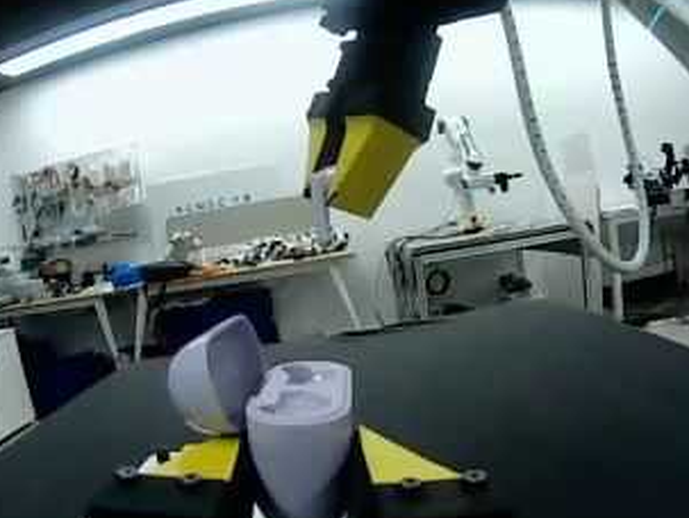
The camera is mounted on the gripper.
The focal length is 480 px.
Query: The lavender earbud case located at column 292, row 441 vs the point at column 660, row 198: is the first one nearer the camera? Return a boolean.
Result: true
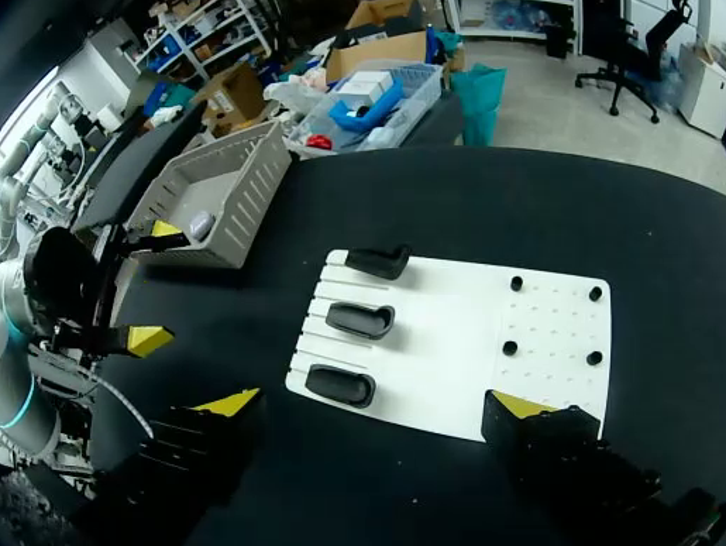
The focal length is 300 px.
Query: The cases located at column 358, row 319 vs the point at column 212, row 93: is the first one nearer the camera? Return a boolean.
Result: true
